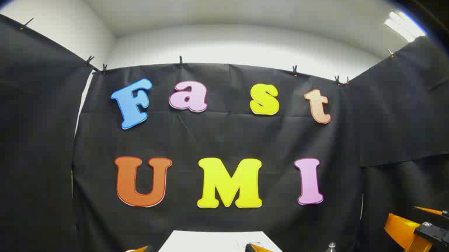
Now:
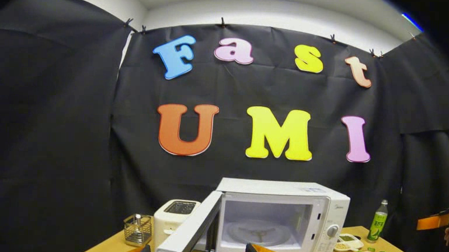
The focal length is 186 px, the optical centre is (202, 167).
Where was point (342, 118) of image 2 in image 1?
[295, 162]
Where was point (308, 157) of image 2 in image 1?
[258, 204]
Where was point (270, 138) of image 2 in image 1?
[220, 189]
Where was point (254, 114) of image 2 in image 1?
[205, 166]
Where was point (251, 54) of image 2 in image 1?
[206, 100]
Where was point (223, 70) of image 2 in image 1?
[177, 119]
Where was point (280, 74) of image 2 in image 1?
[233, 121]
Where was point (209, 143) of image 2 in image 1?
[163, 195]
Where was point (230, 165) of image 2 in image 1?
[184, 214]
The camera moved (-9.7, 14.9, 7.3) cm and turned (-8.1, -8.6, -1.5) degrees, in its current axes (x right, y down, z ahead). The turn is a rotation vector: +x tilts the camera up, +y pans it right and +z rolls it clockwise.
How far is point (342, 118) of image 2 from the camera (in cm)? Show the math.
In image 1: (295, 162)
Lens distortion: too large to triangulate
Estimated depth: about 76.9 cm
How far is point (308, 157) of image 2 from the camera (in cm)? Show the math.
In image 1: (258, 204)
Lens distortion: too large to triangulate
Estimated depth: about 82.7 cm
